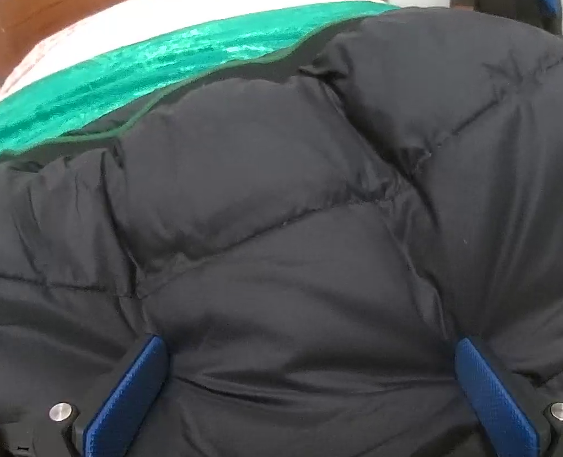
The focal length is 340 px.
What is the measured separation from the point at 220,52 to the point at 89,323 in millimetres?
590

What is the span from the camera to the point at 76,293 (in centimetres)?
12.2

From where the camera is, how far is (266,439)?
0.091 meters

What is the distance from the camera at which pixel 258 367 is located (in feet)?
0.332

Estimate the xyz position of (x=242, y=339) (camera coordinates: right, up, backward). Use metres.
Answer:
(-0.013, -0.036, -0.107)

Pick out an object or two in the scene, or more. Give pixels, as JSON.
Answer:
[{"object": "black puffer jacket", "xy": [313, 208]}]

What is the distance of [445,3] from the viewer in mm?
1477

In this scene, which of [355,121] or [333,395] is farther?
[355,121]

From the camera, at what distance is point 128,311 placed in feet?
0.406

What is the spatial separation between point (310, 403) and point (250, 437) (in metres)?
0.022

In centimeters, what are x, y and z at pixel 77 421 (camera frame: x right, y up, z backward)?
(-5.2, -4.6, -6.3)

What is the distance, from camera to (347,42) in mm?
174

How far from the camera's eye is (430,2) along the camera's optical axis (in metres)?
1.462

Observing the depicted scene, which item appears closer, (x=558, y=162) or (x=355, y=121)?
(x=558, y=162)

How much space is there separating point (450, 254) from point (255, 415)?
0.296 ft

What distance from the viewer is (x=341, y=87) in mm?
165

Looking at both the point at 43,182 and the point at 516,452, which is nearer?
the point at 516,452

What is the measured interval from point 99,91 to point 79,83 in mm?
182
